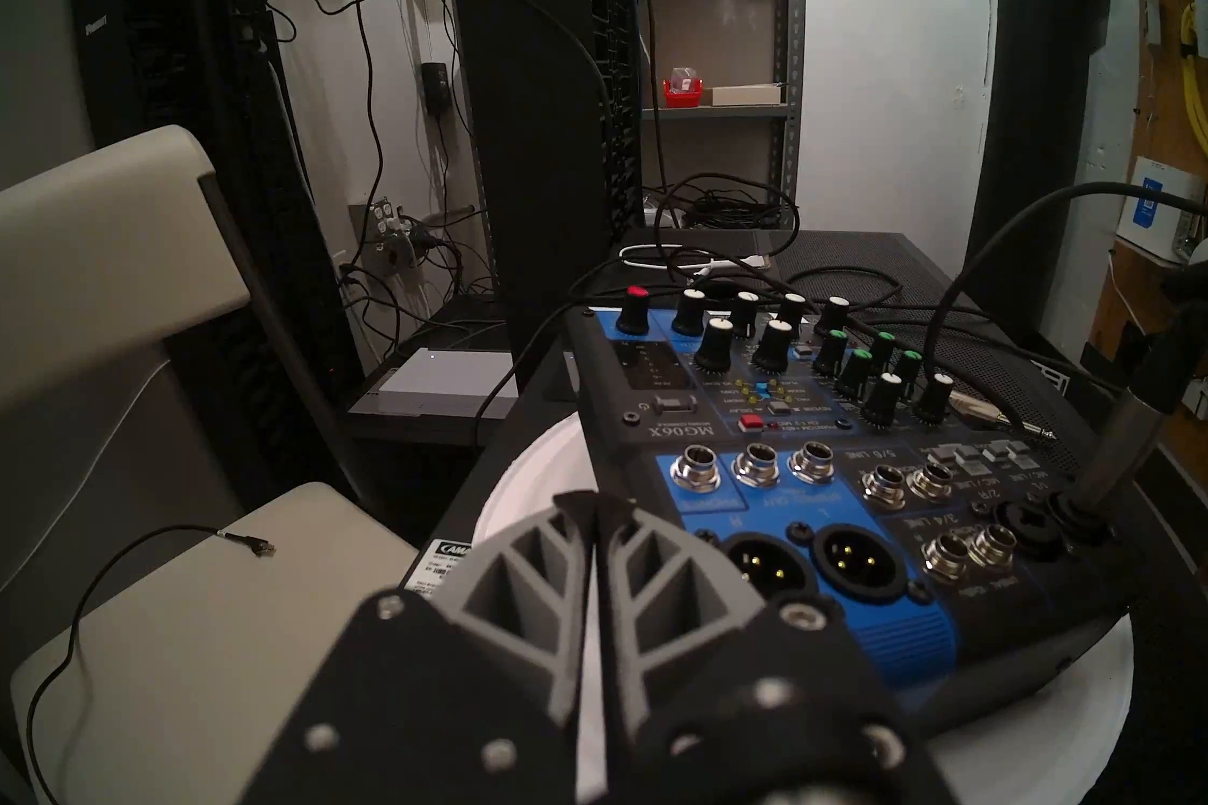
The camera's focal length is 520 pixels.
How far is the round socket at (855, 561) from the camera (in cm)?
11.2
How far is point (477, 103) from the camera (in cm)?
52.8
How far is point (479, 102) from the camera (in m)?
0.528
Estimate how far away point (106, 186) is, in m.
0.429
